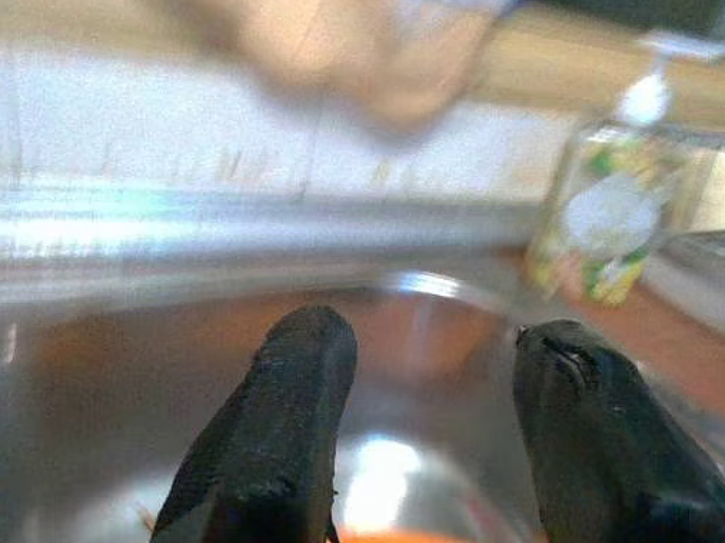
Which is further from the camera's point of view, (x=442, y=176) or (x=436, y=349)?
(x=442, y=176)

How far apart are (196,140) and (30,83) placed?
0.097m

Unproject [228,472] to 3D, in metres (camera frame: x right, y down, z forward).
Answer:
(-0.014, 0.022, 0.061)

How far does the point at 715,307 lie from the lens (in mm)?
424

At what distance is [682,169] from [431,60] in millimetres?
193

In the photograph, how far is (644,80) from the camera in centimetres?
38.7

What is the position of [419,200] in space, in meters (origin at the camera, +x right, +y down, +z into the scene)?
(0.048, -0.058, 0.479)

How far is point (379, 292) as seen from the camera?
376mm

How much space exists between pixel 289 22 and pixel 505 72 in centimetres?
19.8

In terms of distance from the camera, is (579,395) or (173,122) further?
(173,122)

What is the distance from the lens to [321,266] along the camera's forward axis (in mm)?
387

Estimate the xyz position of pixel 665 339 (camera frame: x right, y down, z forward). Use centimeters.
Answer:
(21.4, 4.8, 39.5)

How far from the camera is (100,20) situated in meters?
0.345

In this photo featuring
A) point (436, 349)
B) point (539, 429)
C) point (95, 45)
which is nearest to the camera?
point (539, 429)

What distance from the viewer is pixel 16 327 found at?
0.286 meters

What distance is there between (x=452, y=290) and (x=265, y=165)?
0.160m

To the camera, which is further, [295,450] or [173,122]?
[173,122]

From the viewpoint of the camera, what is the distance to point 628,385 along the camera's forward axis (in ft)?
0.241

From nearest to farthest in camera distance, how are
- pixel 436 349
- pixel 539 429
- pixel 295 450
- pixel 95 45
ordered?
pixel 295 450, pixel 539 429, pixel 95 45, pixel 436 349

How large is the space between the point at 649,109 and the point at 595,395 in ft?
1.247

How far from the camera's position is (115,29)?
0.350 metres

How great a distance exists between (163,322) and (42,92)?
153 millimetres

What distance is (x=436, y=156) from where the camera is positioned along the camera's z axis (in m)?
0.476
